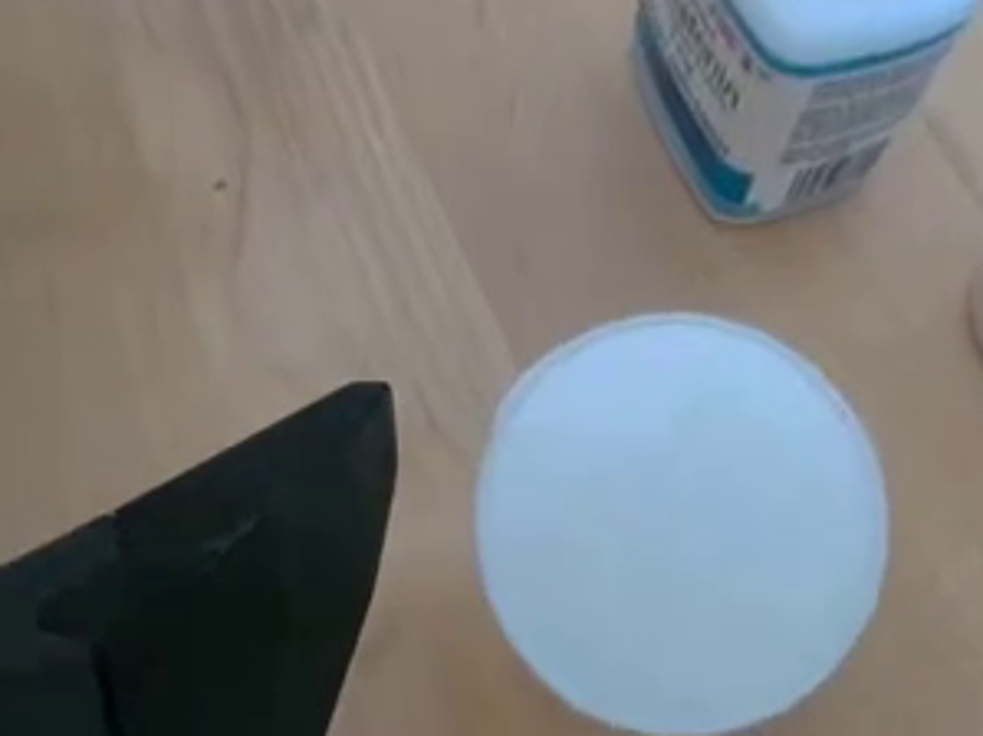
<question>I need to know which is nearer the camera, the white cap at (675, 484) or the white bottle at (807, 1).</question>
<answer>the white cap</answer>
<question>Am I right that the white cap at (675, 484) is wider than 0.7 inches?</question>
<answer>yes</answer>
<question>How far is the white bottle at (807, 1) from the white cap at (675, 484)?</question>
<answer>roughly 7.0 centimetres</answer>
